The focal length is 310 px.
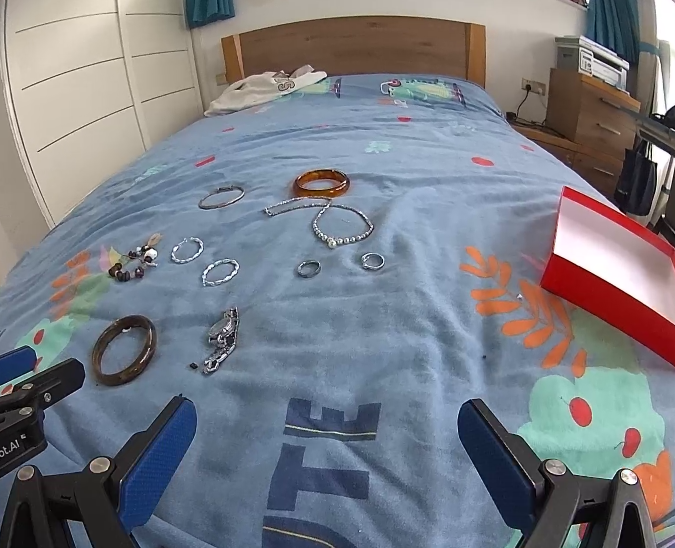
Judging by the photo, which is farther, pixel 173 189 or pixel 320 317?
pixel 173 189

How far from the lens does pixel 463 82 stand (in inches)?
48.62

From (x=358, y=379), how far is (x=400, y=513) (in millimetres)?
89

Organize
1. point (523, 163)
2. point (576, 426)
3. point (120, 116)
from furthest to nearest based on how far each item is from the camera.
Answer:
point (120, 116) > point (523, 163) > point (576, 426)

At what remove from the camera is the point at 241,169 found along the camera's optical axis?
500 mm

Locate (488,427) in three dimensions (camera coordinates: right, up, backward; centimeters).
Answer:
(4.7, -4.5, -7.8)

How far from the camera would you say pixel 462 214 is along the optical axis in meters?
0.342

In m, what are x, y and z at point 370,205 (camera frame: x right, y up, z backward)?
(0.038, 0.082, -0.359)

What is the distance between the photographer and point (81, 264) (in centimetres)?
34.5

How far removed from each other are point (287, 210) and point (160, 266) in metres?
0.165

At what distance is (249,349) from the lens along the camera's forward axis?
21.6 centimetres

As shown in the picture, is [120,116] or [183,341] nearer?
[183,341]

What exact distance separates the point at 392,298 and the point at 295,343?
82mm

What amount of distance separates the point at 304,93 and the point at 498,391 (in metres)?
1.466

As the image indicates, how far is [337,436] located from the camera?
165 millimetres

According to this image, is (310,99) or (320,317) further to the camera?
(310,99)

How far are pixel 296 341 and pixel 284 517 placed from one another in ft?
0.399

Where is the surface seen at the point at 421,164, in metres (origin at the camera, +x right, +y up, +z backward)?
(0.139, 0.185, -0.482)

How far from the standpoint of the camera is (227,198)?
1.377 ft

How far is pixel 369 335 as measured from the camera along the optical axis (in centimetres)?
21.4

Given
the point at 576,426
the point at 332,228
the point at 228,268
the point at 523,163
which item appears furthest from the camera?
the point at 523,163

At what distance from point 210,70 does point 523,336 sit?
230.3cm

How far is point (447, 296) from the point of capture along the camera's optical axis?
23.7 cm
